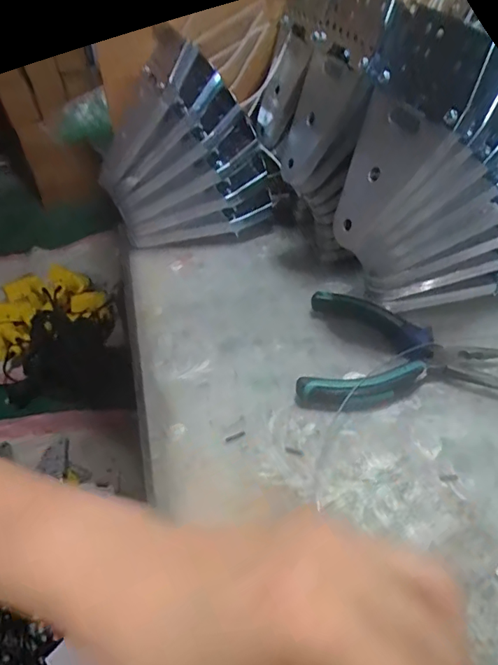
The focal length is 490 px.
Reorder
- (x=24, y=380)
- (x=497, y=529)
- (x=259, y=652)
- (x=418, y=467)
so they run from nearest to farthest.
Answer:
(x=259, y=652) → (x=497, y=529) → (x=418, y=467) → (x=24, y=380)

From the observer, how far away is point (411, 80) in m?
0.29

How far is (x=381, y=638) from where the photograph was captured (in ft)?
0.43

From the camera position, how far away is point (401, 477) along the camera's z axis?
0.29 meters

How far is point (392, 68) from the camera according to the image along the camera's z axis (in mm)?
302

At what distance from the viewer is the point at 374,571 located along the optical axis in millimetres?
153

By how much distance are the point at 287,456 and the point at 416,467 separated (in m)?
0.08

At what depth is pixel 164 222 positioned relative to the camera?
454 mm

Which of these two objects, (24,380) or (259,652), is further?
(24,380)

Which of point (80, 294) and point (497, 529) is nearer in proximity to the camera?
point (497, 529)

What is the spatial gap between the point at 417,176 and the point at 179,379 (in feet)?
0.67

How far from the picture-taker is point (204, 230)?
46.3cm

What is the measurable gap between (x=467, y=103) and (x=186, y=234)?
26.9cm

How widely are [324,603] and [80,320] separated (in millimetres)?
1458

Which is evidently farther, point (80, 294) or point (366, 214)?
point (80, 294)

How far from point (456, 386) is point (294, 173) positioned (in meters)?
0.20

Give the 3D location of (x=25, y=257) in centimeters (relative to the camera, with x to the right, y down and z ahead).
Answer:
(-74.5, -25.1, 164.3)

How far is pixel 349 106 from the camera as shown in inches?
13.52

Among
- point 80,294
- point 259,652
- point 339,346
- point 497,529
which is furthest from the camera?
point 80,294

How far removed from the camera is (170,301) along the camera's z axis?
0.40 m

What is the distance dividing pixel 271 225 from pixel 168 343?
0.18 m

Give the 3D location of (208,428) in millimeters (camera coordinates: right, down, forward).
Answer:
(-26, 62, 319)

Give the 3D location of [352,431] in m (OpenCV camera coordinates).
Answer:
(0.066, 0.063, 0.313)
